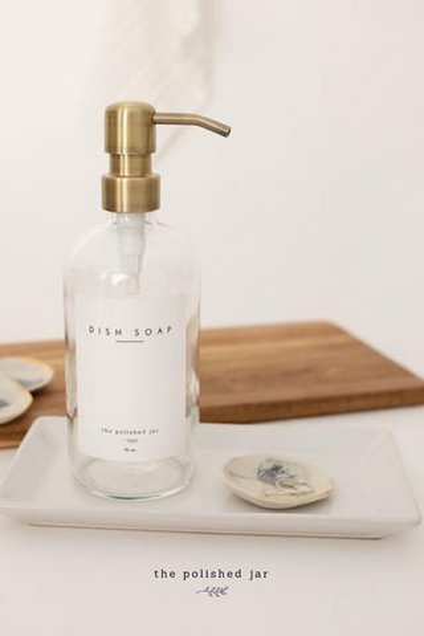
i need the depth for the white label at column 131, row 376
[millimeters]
848
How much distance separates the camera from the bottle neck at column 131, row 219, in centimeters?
85.4
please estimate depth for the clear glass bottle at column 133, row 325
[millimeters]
841
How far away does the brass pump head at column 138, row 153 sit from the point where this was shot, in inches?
32.5
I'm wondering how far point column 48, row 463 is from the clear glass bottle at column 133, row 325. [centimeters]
12.5
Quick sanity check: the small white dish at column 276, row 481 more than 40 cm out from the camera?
Yep.
